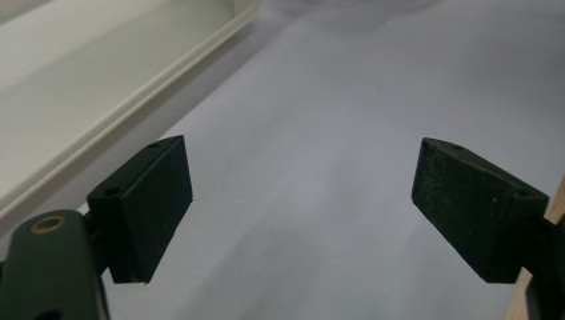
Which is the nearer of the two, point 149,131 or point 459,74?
point 149,131

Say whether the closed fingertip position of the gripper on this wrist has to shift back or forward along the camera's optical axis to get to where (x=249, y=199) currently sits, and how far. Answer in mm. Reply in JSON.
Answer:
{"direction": "forward", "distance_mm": 40}

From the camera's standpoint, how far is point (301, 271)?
12.8 cm

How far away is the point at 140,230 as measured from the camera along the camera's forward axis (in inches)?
2.84

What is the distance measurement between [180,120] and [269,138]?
57 millimetres

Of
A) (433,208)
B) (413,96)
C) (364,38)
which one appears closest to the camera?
(433,208)

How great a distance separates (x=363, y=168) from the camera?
15.7cm

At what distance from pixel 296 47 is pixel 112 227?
0.186 meters

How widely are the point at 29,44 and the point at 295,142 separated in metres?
0.224

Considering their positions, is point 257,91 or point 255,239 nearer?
point 255,239

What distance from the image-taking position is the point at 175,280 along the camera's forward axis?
126 millimetres

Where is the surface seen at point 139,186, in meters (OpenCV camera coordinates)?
(-0.036, 0.006, 0.072)

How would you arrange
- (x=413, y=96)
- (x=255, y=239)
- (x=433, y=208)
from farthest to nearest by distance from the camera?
(x=413, y=96) > (x=255, y=239) > (x=433, y=208)

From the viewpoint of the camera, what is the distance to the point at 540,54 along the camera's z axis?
0.208m

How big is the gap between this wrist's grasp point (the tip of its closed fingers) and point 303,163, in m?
0.053

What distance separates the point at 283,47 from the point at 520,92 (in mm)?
163

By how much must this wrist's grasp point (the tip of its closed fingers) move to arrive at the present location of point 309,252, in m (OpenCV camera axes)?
(0.008, 0.047, 0.024)

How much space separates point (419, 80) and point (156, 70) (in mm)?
181

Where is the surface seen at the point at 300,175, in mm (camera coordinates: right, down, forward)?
(10, 8, 155)

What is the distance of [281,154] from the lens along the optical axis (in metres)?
0.163

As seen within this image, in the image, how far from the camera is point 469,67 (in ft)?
0.661

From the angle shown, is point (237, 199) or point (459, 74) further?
point (459, 74)

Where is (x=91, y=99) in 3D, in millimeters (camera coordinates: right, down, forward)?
(-126, -40, 188)

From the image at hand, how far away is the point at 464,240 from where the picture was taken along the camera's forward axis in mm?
80

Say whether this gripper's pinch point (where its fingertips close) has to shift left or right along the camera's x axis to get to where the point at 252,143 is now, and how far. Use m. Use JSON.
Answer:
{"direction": "left", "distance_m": 0.022}

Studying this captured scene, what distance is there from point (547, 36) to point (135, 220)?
30.0 cm

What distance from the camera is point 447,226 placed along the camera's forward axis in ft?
0.282
